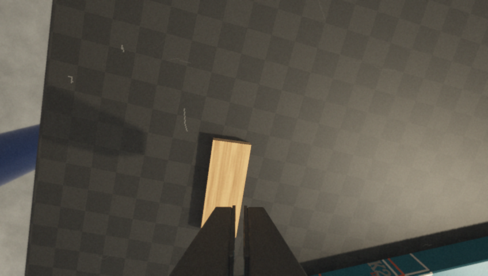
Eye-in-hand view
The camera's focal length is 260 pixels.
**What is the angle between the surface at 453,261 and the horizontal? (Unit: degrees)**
90

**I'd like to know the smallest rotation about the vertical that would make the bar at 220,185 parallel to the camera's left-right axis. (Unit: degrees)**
81

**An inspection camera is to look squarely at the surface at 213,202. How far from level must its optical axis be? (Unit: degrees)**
90

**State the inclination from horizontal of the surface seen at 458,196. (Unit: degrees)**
0

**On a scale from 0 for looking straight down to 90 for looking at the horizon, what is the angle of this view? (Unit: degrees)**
13

